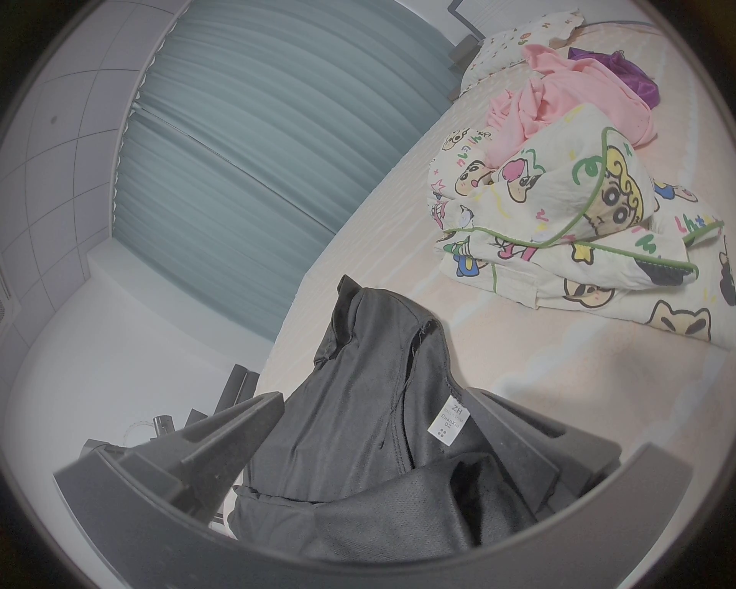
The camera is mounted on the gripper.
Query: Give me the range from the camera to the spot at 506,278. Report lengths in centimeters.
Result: 12.7
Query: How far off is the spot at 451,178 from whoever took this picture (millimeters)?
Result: 200
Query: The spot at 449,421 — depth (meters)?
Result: 0.120
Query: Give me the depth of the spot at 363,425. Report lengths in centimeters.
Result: 17.9
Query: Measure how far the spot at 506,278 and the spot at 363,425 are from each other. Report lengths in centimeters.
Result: 18.7
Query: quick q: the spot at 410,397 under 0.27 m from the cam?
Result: yes
